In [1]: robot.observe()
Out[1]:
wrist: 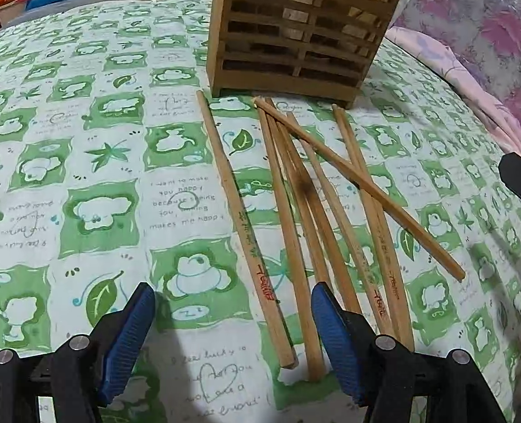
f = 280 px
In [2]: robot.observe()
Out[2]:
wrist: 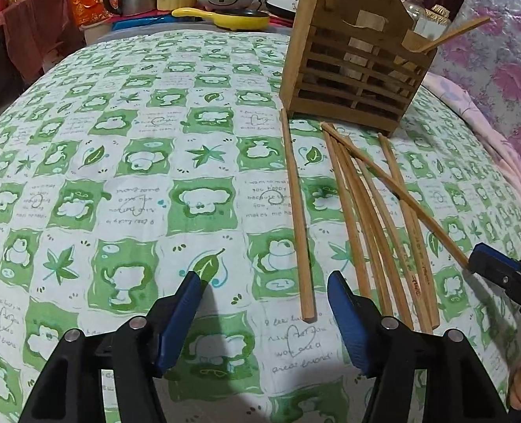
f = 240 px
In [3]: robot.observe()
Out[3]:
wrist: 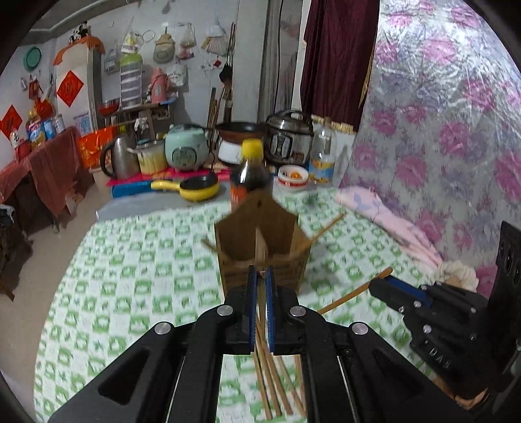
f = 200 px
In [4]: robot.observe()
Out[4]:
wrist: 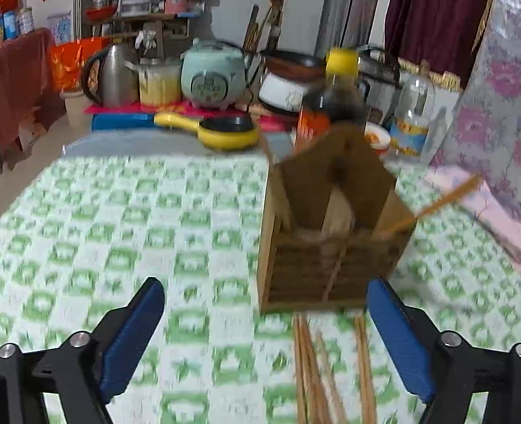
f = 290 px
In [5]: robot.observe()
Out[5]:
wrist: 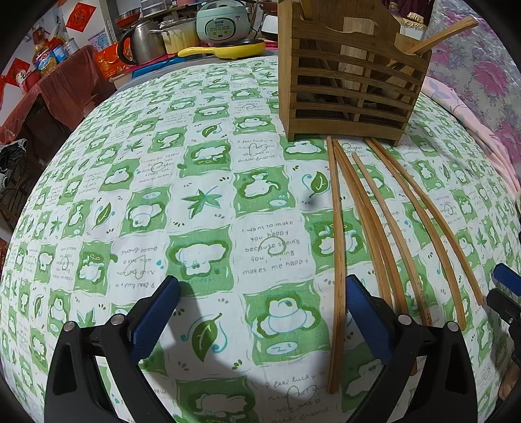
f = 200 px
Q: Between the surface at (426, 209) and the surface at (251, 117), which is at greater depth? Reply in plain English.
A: I think the surface at (251, 117).
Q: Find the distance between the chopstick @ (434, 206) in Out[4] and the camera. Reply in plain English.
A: 8.7 inches or so.
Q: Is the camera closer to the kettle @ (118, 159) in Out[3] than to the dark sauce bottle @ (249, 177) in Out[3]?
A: No
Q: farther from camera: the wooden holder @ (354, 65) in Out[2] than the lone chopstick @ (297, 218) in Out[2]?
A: Yes
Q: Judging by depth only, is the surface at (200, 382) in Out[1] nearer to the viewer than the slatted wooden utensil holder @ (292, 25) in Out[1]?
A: Yes
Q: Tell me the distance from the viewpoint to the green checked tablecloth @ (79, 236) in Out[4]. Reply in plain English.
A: It's roughly 14.1 inches from the lens.
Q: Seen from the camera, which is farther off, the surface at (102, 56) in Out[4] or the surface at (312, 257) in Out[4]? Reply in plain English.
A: That's the surface at (102, 56) in Out[4].
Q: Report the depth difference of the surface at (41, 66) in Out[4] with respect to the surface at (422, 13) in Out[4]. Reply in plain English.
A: About 23.1 inches.
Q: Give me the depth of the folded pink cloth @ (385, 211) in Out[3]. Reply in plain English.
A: About 22.2 inches from the camera.
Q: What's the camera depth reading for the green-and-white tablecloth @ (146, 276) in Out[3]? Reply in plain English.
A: Around 15.0 inches.
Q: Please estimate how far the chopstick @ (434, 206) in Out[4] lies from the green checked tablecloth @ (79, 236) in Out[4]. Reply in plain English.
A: About 17.3 inches.
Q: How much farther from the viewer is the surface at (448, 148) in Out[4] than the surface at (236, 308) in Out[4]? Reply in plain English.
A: The surface at (448, 148) in Out[4] is farther by 13.9 inches.
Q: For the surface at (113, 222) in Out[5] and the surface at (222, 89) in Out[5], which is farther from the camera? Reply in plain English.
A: Looks like the surface at (222, 89) in Out[5].
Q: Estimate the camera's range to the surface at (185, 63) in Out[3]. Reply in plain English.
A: Maybe 61.8 inches.
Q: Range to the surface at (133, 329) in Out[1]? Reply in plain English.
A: Maybe 3.3 inches.
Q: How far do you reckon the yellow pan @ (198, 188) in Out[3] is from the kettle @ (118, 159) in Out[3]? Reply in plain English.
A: 20.6 inches or so.
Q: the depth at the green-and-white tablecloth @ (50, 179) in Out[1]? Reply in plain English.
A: The depth is 5.3 inches.
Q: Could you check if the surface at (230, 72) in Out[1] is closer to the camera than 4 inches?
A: No
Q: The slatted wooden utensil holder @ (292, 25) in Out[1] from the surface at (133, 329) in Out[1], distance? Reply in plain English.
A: ~8.6 inches
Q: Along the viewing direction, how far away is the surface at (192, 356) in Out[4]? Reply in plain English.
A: Maybe 9.8 inches.
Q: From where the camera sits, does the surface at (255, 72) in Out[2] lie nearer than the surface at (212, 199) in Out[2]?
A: No
